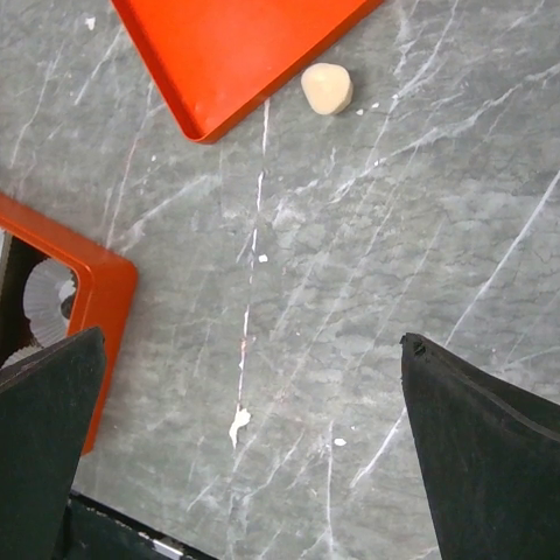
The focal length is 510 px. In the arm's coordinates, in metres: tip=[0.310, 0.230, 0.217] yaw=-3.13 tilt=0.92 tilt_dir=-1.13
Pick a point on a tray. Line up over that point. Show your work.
Tray: at (223, 49)
Spot straight below the gripper: (411, 289)
Gap right in the picture ~ -0.138 m
Gap up in the picture ~ 0.174 m
Picture right, in the arm's axes = (cos(yaw), sin(yaw)) = (cos(-3.13), sin(-3.13)) = (-1.000, -0.012)
Picture up, in the arm's axes = (-sin(yaw), cos(yaw)) = (0.012, -1.000)
Move = gap right * picture right + gap up * picture up = -0.138 * (-1.000, -0.012) + 0.174 * (0.012, -1.000) = (0.140, -0.172) m
New position = tip + move = (0.310, 0.230) + (0.140, -0.172) = (0.450, 0.058) m
Length of the move = sqrt(0.140**2 + (-0.172)**2) = 0.222 m
Already lined up (within 0.02 m)? 0.222 >= 0.02, so no
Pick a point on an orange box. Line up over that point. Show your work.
Orange box: at (105, 273)
Spot straight below the gripper: (411, 289)
Gap right in the picture ~ -0.230 m
Gap up in the picture ~ 0.006 m
Picture right, in the arm's axes = (cos(yaw), sin(yaw)) = (cos(-3.13), sin(-3.13)) = (-1.000, -0.012)
Picture up, in the arm's axes = (-sin(yaw), cos(yaw)) = (0.012, -1.000)
Move = gap right * picture right + gap up * picture up = -0.230 * (-1.000, -0.012) + 0.006 * (0.012, -1.000) = (0.230, -0.003) m
New position = tip + move = (0.310, 0.230) + (0.230, -0.003) = (0.540, 0.227) m
Length of the move = sqrt(0.230**2 + (-0.003)**2) = 0.230 m
Already lined up (within 0.02 m)? 0.230 >= 0.02, so no
